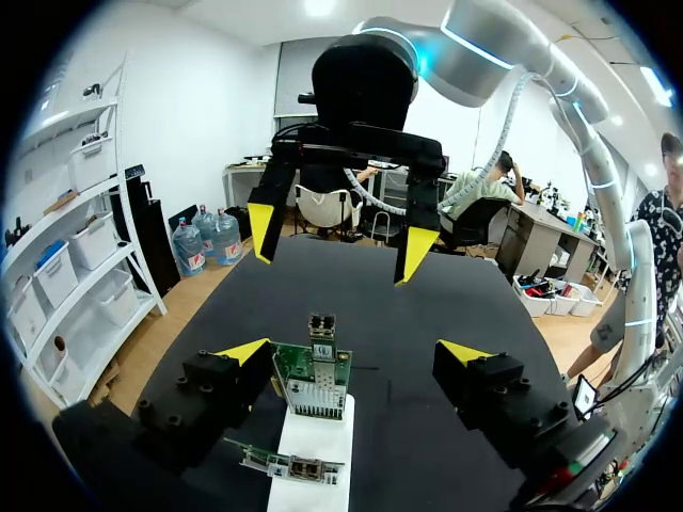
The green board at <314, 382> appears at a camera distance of 0.159 metres.
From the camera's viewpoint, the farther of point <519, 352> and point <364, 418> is point <519, 352>.
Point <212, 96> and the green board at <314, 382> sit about 2.799 metres from each other.
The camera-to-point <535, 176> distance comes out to 2.171 metres.
